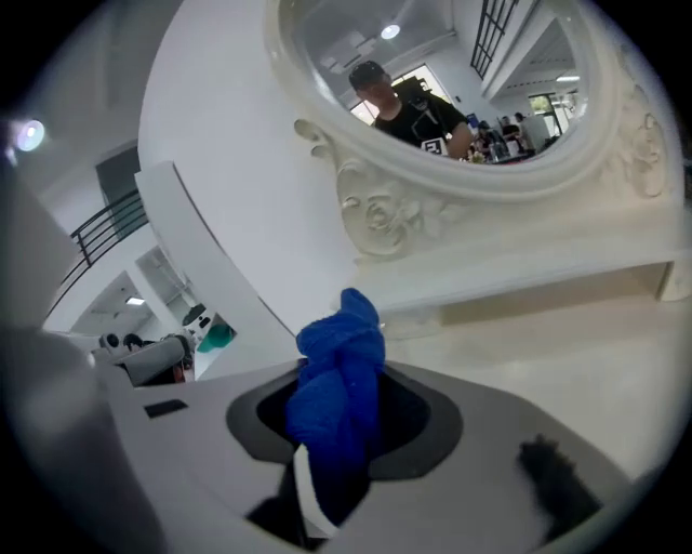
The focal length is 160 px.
> Can you tell how far the spot at (238,359) is from the camera?
76.9 cm
> the spot at (292,248) further than 20 cm from cam
yes
> Distance of the spot at (297,310) from the lens?
77.2 cm
